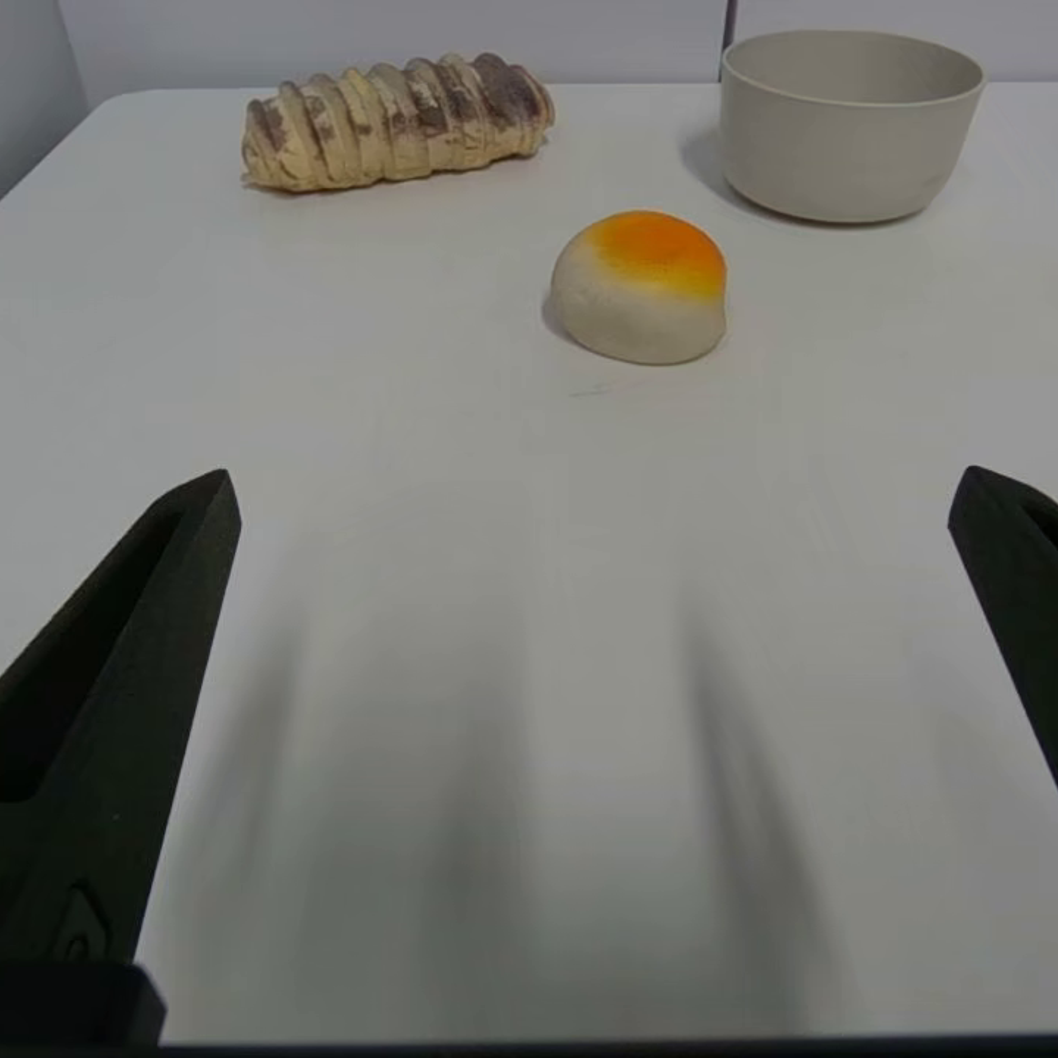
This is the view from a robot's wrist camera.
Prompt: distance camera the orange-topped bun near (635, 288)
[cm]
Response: Approx. 32.1 cm.

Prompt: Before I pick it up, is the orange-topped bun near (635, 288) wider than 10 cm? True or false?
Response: False.

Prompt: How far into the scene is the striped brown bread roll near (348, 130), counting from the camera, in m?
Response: Approx. 0.441 m.

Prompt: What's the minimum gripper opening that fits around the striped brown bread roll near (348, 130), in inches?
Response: Approx. 2.2 in.

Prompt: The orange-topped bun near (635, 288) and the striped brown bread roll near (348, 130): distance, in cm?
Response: Approx. 20.1 cm.

